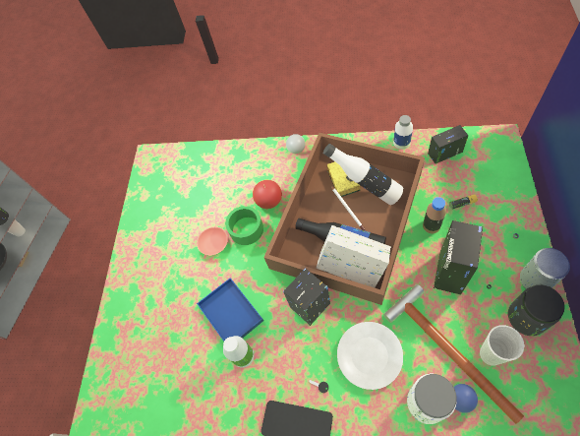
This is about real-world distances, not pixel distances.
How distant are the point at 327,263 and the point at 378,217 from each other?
0.23 m

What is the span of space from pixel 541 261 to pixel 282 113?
181.8cm

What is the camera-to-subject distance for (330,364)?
1039 millimetres

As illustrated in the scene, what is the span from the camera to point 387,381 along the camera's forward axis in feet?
3.25

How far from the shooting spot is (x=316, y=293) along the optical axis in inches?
39.12

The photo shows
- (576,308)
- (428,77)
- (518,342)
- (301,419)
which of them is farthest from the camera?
(428,77)

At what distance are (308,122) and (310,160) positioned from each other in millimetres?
1328

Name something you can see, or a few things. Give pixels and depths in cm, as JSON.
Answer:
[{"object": "bottle", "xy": [435, 216], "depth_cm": 107.9}, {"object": "box", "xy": [307, 296], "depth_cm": 99.3}, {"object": "can", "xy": [545, 269], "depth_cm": 96.4}]

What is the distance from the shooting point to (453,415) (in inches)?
37.61

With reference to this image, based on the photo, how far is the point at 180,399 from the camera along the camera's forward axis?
3.441 feet

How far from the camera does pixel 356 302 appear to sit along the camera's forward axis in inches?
43.23

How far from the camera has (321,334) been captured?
1.07 meters

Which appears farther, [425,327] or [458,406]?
[425,327]

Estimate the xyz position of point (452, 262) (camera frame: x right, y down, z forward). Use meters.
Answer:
(0.342, 0.092, 0.933)

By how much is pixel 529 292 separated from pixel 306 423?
0.55m

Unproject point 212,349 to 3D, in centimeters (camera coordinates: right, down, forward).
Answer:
(-18.3, 31.3, 109.2)

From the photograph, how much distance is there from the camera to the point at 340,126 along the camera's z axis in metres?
2.45

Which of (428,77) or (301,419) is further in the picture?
(428,77)
